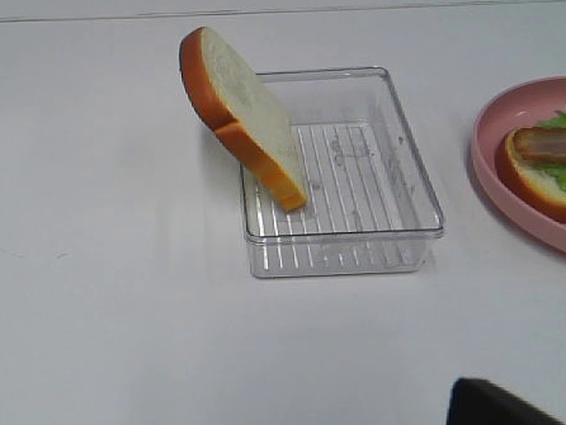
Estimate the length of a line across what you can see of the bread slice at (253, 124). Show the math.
Real span ≈ 14.1 cm
Endpoints: (182, 41), (304, 184)
Apparent span = sqrt((304 - 182)^2 + (184 - 41)^2) = 188 px
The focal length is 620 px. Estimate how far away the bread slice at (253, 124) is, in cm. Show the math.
Distance from the camera = focal length * real span / apparent span = 620 * 14.1 / 188 = 46.5 cm
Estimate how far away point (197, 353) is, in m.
0.415
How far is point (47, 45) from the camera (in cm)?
66.9
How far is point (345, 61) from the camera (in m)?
0.631
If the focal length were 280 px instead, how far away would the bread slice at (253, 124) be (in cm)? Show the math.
Distance from the camera = focal length * real span / apparent span = 280 * 14.1 / 188 = 21.0 cm
